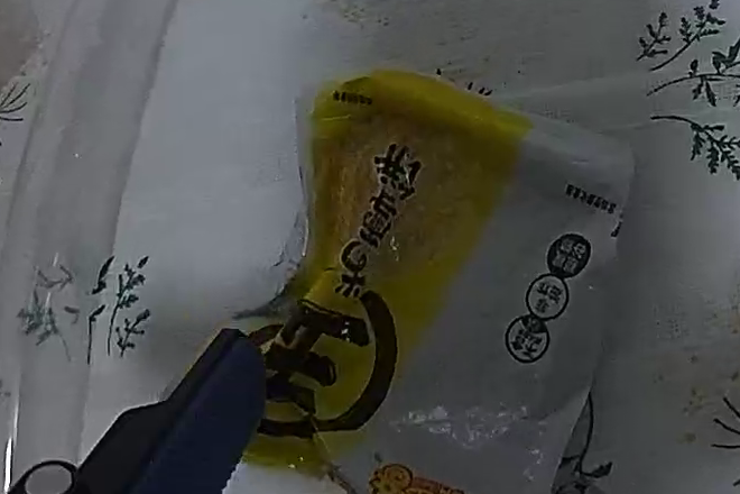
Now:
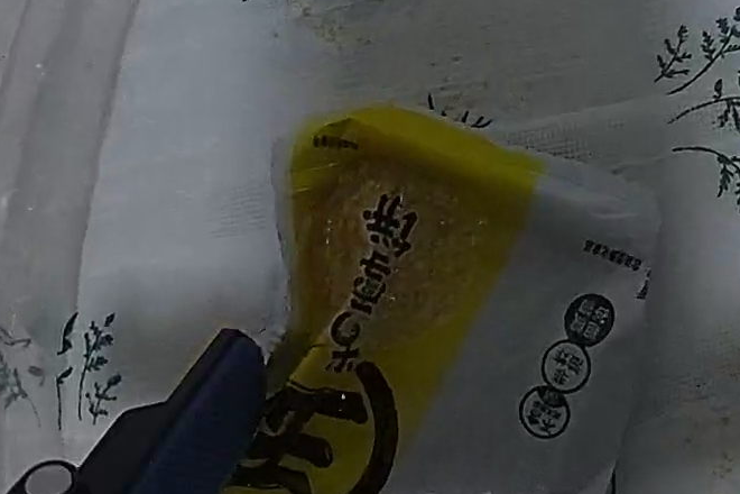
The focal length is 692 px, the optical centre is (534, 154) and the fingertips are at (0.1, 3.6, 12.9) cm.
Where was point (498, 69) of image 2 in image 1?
[499, 47]
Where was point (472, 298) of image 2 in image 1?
[466, 237]
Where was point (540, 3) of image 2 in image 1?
out of view
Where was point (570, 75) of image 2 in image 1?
[562, 53]
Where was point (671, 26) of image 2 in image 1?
[653, 13]
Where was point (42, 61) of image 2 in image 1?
[90, 38]
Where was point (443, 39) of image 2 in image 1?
[452, 23]
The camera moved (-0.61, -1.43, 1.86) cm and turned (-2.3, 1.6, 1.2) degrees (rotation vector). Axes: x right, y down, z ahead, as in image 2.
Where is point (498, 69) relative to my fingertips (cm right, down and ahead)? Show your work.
In image 1: (499, 47)
Lens distortion: small
Without the rotation = (499, 47) rotated by (2.3, -1.6, -1.2) degrees = (477, 19)
Shift in y = 19 - 69 = -50 px
Pixels from centre = 19 - 154 = -135 px
Depth = (focal length * move down - pixels from centre * move ahead) / shift = (692 * (-1.43) - (-135) * 1.86) / (-50) = (-989.56 - (-251.1)) / (-50) = -738.46 / (-50) = 14.8 cm
Right of the camera = (x - centre x) * depth / focal length = (498 - 534) * 14.8 / 692 = -0.8 cm
Down from the camera = (y - centre y) * depth / focal length = (69 - 154) * 14.8 / 692 = -1.8 cm
Offset = (right, down, depth) - fingertips = (-0.8, -1.8, 14.8) - (0.1, 3.6, 12.9) = (-0.9, -5.4, 1.9) cm
Would closing now pinch that exact spot? no
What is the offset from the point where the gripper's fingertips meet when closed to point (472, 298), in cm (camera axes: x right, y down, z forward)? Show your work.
In image 1: (466, 237)
Lens distortion: small
Without the rotation = (466, 237) rotated by (2.3, -1.6, -1.2) degrees = (448, 211)
Shift in y = 211 - 298 = -87 px
Pixels from centre = 211 - 154 = 57 px
Depth = (focal length * move down - pixels from centre * move ahead) / shift = (692 * (-1.43) - 57 * 1.86) / (-87) = (-989.56 - 106.02) / (-87) = -1095.58 / (-87) = 12.6 cm
Right of the camera = (x - centre x) * depth / focal length = (472 - 534) * 12.6 / 692 = -1.1 cm
Down from the camera = (y - centre y) * depth / focal length = (298 - 154) * 12.6 / 692 = 2.6 cm
Offset = (right, down, depth) - fingertips = (-1.1, 2.6, 12.6) - (0.1, 3.6, 12.9) = (-1.2, -1.0, -0.3) cm
Would closing now pinch that exact spot? maybe
